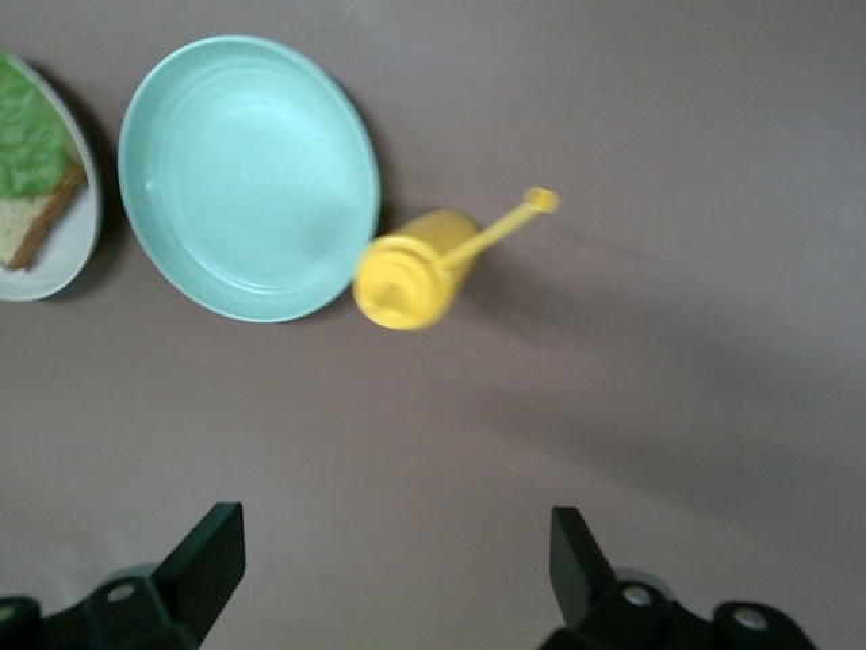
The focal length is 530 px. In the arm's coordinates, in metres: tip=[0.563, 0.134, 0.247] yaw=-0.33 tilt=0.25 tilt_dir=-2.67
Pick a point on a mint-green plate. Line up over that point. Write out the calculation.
Mint-green plate: pixel (248, 169)
Spot straight below the gripper: (476, 310)
Error right in the image ≈ -0.172 m
Error up in the image ≈ 0.105 m
Image right, in the arm's axes = (cos(yaw), sin(yaw)) = (cos(-0.33), sin(-0.33)) = (0.946, -0.324)
Image up, in the arm's axes = (-sin(yaw), cos(yaw)) = (0.324, 0.946)
Move = error right × image right + error up × image up = -0.172 × (0.946, -0.324) + 0.105 × (0.324, 0.946) = (-0.129, 0.155) m
Target = tip + move = (0.563, 0.134) + (-0.129, 0.155) = (0.434, 0.289) m
Distance to move = √((-0.129)² + 0.155²) = 0.202 m
Lined up before the move (within 0.02 m)? 0.202 ≥ 0.02, so no
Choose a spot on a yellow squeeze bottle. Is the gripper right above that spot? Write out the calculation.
Yellow squeeze bottle: pixel (410, 274)
Spot straight below the gripper: (476, 310)
Error right in the image ≈ -0.017 m
Error up in the image ≈ 0.058 m
Image right, in the arm's axes = (cos(yaw), sin(yaw)) = (cos(-0.33), sin(-0.33)) = (0.946, -0.324)
Image up, in the arm's axes = (-sin(yaw), cos(yaw)) = (0.324, 0.946)
Move = error right × image right + error up × image up = -0.017 × (0.946, -0.324) + 0.058 × (0.324, 0.946) = (0.003, 0.060) m
Target = tip + move = (0.563, 0.134) + (0.003, 0.060) = (0.566, 0.194) m
Distance to move = √(0.003² + 0.060²) = 0.060 m
Lined up (within 0.02 m)? 0.060 ≥ 0.02, so no
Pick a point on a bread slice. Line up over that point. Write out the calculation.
Bread slice: pixel (29, 217)
Spot straight below the gripper: (476, 310)
Error right in the image ≈ -0.363 m
Error up in the image ≈ 0.071 m
Image right, in the arm's axes = (cos(yaw), sin(yaw)) = (cos(-0.33), sin(-0.33)) = (0.946, -0.324)
Image up, in the arm's axes = (-sin(yaw), cos(yaw)) = (0.324, 0.946)
Move = error right × image right + error up × image up = -0.363 × (0.946, -0.324) + 0.071 × (0.324, 0.946) = (-0.320, 0.185) m
Target = tip + move = (0.563, 0.134) + (-0.320, 0.185) = (0.243, 0.319) m
Distance to move = √((-0.320)² + 0.185²) = 0.370 m
Lined up before the move (within 0.02 m)? 0.370 ≥ 0.02, so no
